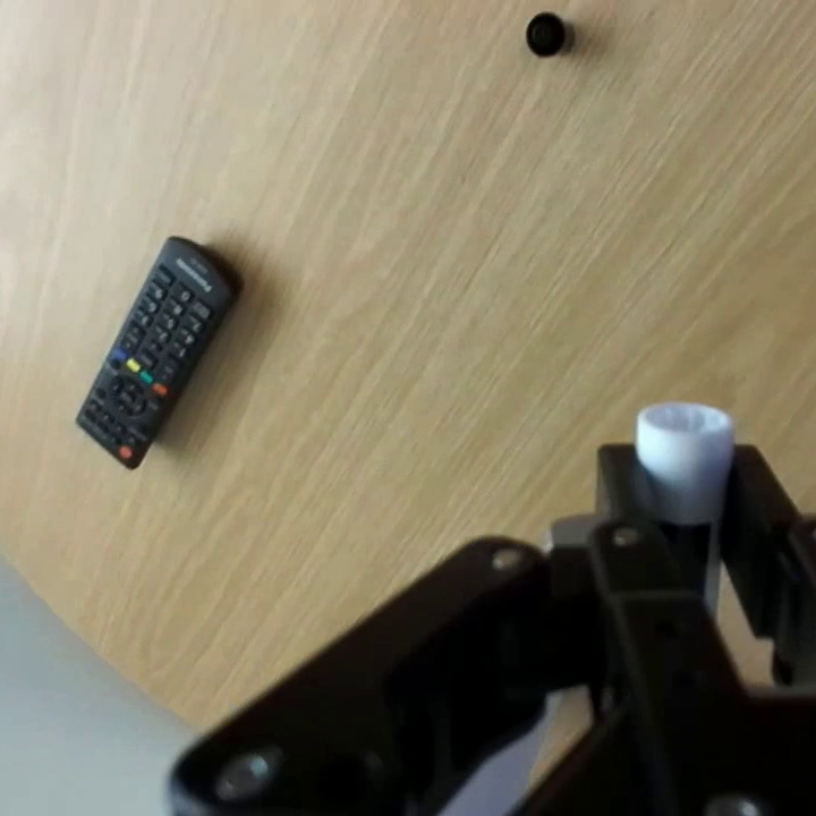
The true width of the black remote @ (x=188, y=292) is 4.9cm.
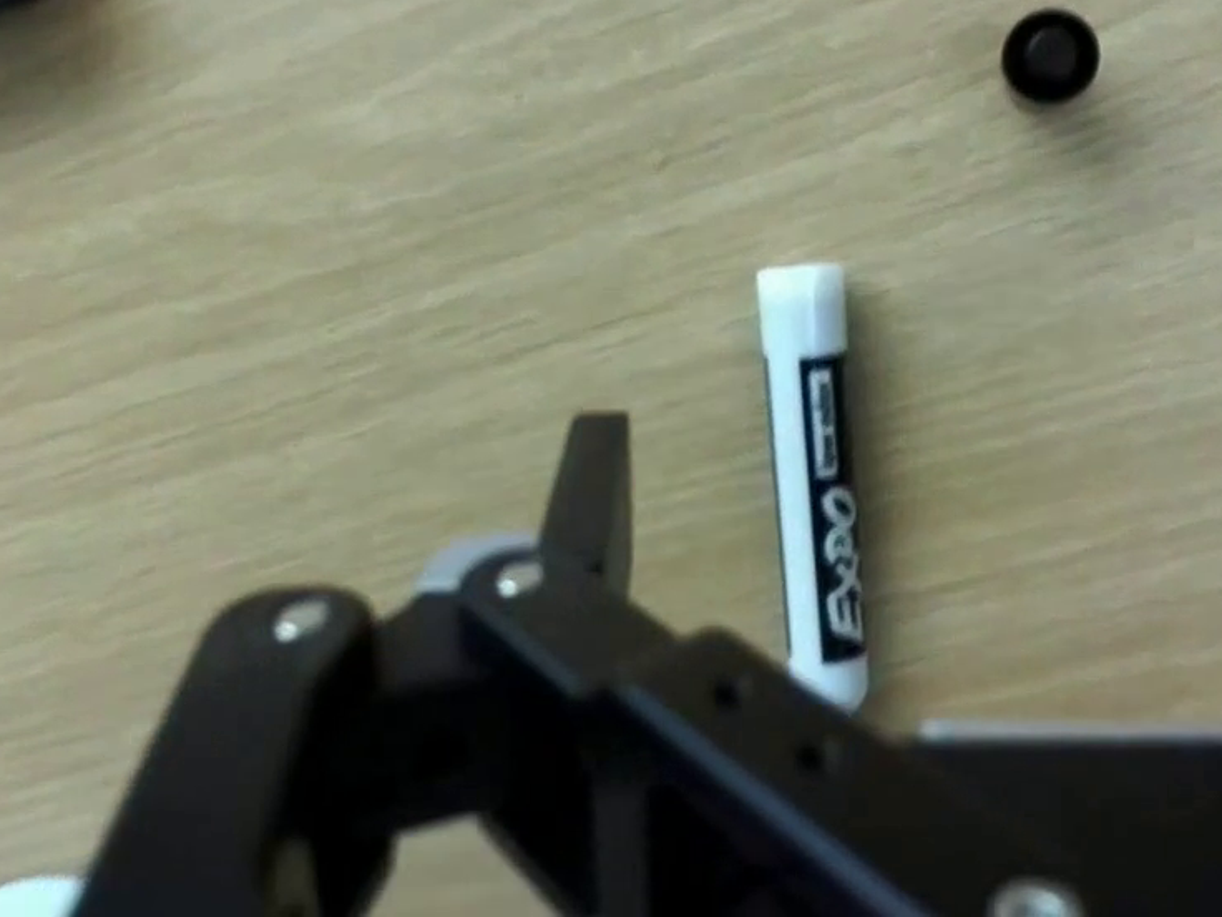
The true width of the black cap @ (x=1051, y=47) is 1.9cm.
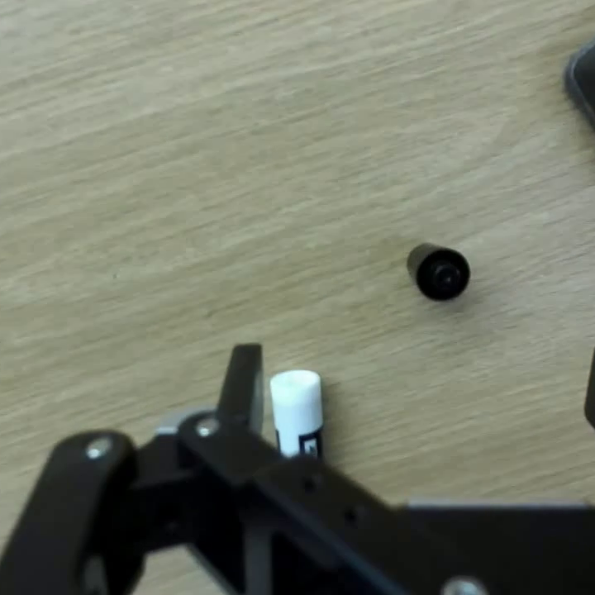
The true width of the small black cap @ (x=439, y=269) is 2.1cm.
